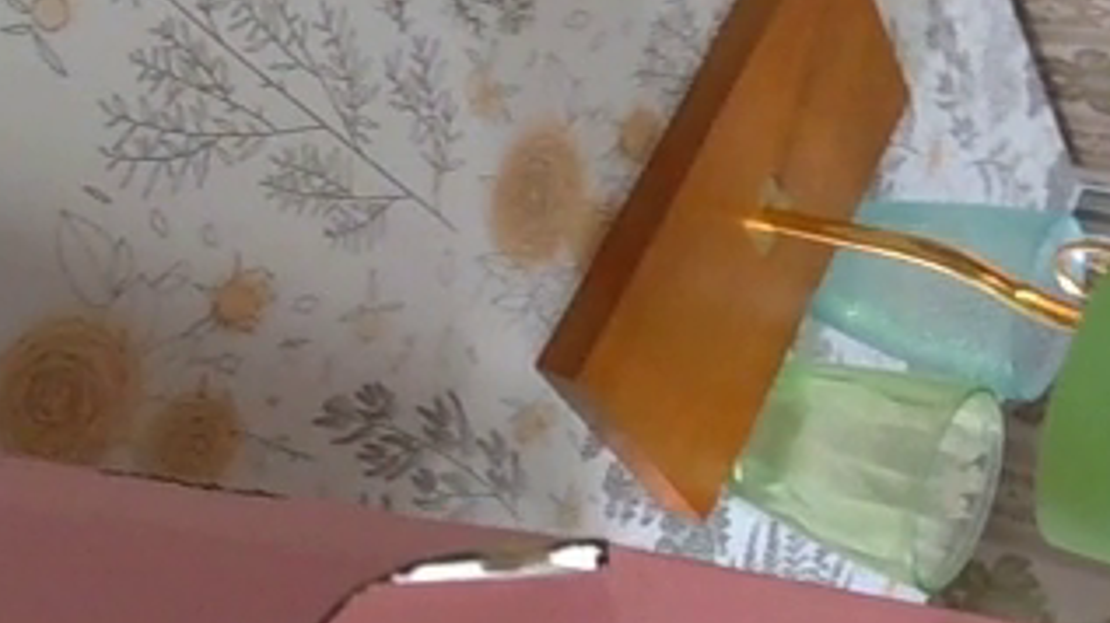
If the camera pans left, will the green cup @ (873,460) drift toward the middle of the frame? no
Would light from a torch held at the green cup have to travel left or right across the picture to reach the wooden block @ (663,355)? left
